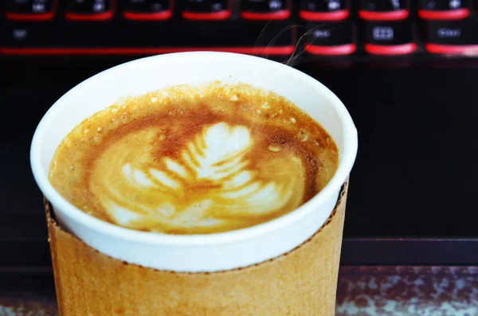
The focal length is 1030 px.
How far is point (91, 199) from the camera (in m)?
0.273
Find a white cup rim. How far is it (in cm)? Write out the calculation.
Location: (195, 238)
Endpoints: (37, 183), (355, 152)
Apparent size = sqrt((355 - 37)**2 + (183 - 152)**2) = 320 px
Real size ~ 7.6 cm
Depth = focal length * real size / apparent size = 1030 * 7.6 / 320 = 24.5 cm
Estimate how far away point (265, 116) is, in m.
0.304
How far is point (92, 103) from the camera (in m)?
0.289
